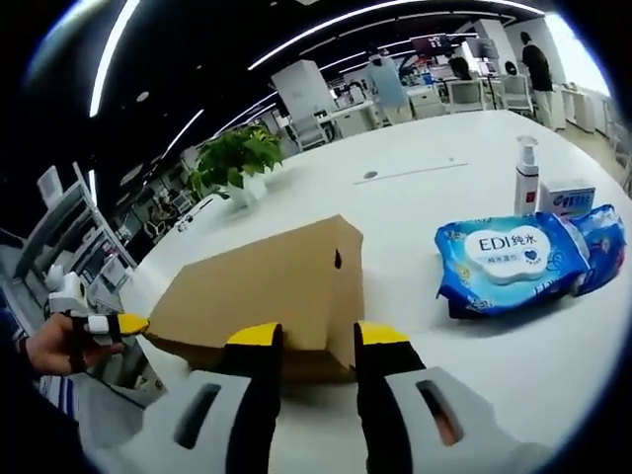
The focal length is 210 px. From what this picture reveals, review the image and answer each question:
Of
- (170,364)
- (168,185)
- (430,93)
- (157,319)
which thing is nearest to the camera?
(157,319)

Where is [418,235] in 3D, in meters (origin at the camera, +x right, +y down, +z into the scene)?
(0.145, 0.003, 0.273)

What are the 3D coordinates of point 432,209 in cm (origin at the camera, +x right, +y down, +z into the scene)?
(18.7, -3.8, 30.1)

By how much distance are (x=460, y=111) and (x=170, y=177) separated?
722.7 cm

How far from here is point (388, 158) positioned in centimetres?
54.4

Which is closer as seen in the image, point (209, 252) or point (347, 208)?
point (347, 208)

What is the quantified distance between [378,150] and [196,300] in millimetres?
659

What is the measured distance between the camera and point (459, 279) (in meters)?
0.149

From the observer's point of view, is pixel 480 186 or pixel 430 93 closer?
pixel 480 186

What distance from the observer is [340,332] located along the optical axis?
11.9cm

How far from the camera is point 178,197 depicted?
4.954 meters

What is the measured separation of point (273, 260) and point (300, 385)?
0.137 metres

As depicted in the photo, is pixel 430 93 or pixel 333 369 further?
pixel 430 93

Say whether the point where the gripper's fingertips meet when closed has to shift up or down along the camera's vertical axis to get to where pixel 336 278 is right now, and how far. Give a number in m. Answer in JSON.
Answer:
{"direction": "up", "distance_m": 0.023}

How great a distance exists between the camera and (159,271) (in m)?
0.714

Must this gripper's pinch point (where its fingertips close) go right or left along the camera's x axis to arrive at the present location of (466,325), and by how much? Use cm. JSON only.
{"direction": "right", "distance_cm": 13.2}

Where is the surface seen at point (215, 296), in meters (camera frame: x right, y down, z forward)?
(-0.098, 0.061, 0.179)

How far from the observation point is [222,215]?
0.839 m

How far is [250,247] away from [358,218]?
0.702 feet

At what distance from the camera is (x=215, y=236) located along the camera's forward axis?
664 mm

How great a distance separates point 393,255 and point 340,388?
7.14 inches

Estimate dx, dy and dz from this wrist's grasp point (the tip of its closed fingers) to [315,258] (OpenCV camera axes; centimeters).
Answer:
(-1.2, -3.6, 3.9)

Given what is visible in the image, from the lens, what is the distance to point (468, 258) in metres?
0.164

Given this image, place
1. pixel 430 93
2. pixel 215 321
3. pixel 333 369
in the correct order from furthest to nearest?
1. pixel 430 93
2. pixel 215 321
3. pixel 333 369

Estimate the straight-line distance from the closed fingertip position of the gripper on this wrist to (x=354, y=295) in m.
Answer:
0.035

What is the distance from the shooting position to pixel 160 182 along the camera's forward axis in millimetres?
5033

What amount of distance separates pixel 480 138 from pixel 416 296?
0.545 metres
